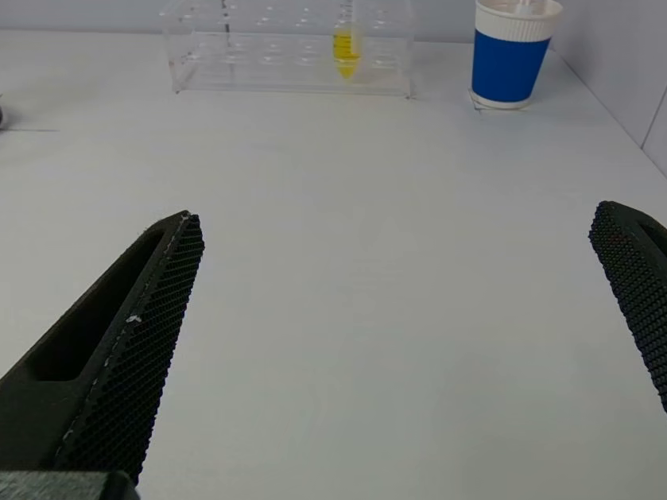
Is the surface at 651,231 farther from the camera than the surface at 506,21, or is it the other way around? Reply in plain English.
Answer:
I'd go with the surface at 506,21.
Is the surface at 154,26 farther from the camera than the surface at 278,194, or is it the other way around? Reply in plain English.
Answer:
I'd go with the surface at 154,26.
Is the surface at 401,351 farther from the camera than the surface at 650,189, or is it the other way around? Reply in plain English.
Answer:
I'd go with the surface at 650,189.
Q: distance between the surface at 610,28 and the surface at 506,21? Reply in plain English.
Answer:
It's about 14.0 centimetres.
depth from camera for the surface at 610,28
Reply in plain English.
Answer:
It's about 49.2 centimetres away.
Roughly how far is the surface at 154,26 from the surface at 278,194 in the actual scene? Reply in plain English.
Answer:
approx 41.3 centimetres
